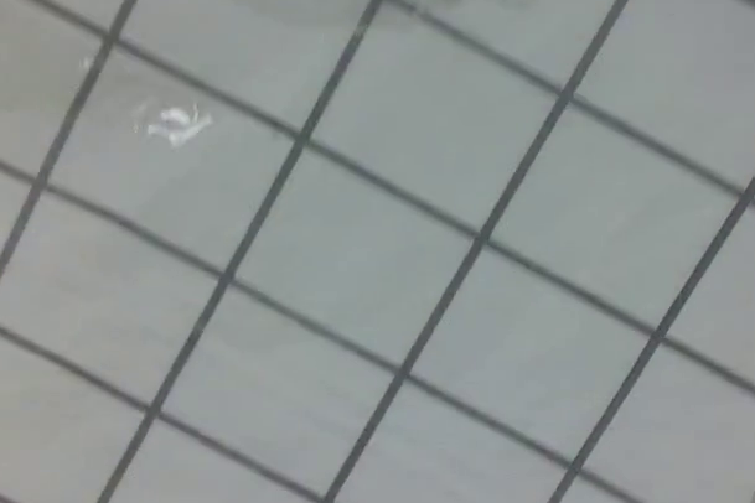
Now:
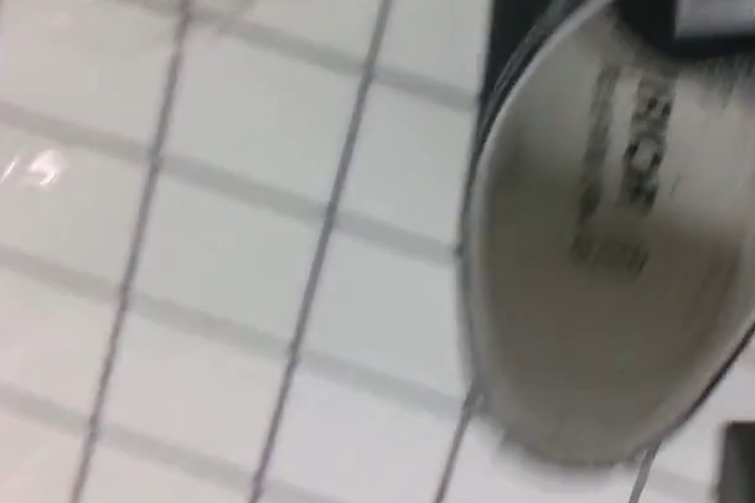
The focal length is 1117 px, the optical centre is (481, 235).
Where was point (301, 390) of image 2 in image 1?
[400, 408]
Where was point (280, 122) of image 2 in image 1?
[454, 131]
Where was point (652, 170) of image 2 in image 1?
moved
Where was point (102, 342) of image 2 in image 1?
[191, 323]
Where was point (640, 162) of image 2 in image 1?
moved
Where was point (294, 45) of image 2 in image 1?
[490, 54]
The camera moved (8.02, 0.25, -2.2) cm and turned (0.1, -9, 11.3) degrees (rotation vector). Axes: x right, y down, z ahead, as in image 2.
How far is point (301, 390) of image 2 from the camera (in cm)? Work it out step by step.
In image 1: (400, 408)
Lens distortion: small
Without the rotation = (400, 408) rotated by (-0.1, 9, -11.3) degrees = (611, 406)
Parallax in x = 611 − 301 = 310 px
Pixels from centre = 611 − 481 = 130 px
Depth = (focal length × move right − pixels from centre × move ahead) / parallax = (1117 × 8.02 − 130 × (-2.2)) / 310 = (8958.34 − (-286)) / 310 = 9244.34 / 310 = 29.8 cm
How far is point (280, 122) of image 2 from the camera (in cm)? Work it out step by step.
In image 1: (454, 131)
Lens distortion: small
Without the rotation = (454, 131) rotated by (-0.1, 9, -11.3) degrees = (609, 122)
Parallax in x = 609 − 280 = 329 px
Pixels from centre = 609 − 481 = 128 px
Depth = (focal length × move right − pixels from centre × move ahead) / parallax = (1117 × 8.02 − 128 × (-2.2)) / 329 = (8958.34 − (-281.6)) / 329 = 9239.94 / 329 = 28.1 cm
